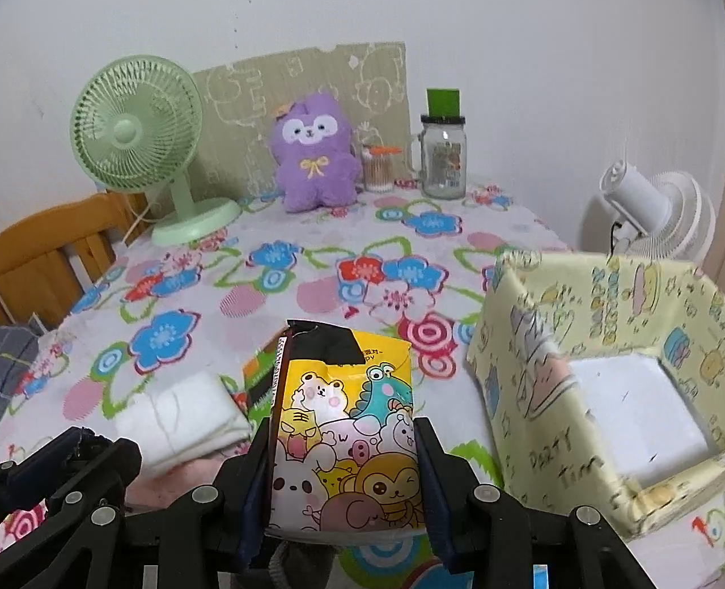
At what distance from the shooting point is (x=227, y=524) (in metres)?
0.063

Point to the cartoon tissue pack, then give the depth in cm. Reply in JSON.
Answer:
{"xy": [348, 444], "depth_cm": 9.4}

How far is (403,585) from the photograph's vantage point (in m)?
0.129

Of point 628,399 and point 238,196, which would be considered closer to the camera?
point 628,399

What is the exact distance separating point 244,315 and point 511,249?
31.8 centimetres

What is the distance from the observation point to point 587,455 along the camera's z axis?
0.293 ft

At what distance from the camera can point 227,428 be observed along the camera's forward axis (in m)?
0.194

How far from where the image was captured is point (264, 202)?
2.029 ft

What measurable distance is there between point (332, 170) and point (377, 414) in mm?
486

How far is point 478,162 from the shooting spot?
0.657m

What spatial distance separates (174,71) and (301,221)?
0.302m

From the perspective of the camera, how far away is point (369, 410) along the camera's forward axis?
0.102 metres

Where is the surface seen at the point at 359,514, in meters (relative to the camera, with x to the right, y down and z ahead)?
(0.000, 0.059, 0.082)

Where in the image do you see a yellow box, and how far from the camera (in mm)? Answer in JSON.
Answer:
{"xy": [529, 405], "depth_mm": 137}

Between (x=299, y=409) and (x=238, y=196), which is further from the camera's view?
(x=238, y=196)

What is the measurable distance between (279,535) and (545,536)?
2.84 inches

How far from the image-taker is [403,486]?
8.9 centimetres

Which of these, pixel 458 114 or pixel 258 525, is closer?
pixel 258 525

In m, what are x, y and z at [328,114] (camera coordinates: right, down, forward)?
(-0.054, -0.311, 0.542)
